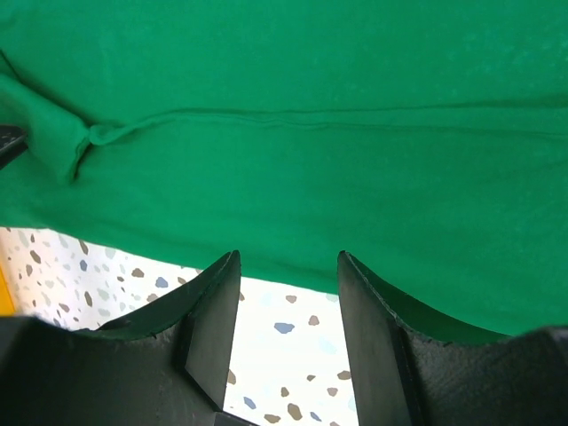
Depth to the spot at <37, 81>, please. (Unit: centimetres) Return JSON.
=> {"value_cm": 32.9}
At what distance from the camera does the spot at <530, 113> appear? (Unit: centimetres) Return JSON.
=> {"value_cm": 17.2}
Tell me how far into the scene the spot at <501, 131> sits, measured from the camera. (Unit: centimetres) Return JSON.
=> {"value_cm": 18.1}
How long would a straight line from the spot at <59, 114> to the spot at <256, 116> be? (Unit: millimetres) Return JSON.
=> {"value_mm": 197}
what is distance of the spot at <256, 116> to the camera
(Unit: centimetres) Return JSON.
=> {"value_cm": 24.1}
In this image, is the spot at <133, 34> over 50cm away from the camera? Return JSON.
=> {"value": false}
